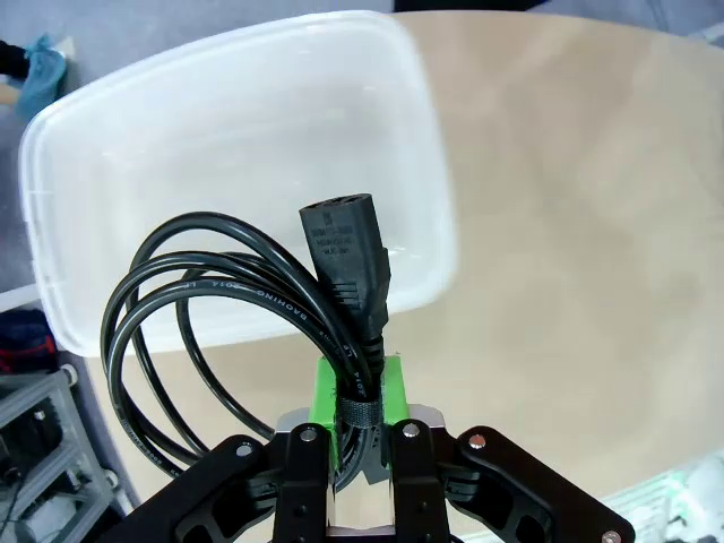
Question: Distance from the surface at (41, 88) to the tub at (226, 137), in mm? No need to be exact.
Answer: about 1335 mm

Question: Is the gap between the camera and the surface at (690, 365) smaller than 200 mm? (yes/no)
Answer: no

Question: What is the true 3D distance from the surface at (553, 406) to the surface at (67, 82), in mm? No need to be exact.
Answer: about 1766 mm

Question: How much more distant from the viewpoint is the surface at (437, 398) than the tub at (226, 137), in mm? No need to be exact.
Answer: about 54 mm

